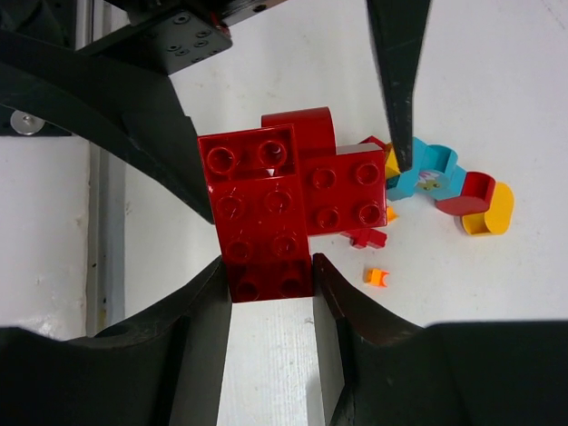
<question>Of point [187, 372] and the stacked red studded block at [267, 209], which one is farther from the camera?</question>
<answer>stacked red studded block at [267, 209]</answer>
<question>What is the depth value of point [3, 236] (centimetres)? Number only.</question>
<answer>32.9</answer>
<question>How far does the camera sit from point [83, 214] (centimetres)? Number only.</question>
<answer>34.9</answer>
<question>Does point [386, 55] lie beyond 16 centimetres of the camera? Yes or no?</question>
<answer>no</answer>
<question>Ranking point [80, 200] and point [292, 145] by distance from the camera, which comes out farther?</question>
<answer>point [80, 200]</answer>
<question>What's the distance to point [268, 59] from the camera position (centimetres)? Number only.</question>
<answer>42.9</answer>
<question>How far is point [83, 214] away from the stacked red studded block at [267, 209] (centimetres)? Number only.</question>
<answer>29.8</answer>
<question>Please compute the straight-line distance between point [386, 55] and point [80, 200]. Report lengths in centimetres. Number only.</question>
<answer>33.4</answer>
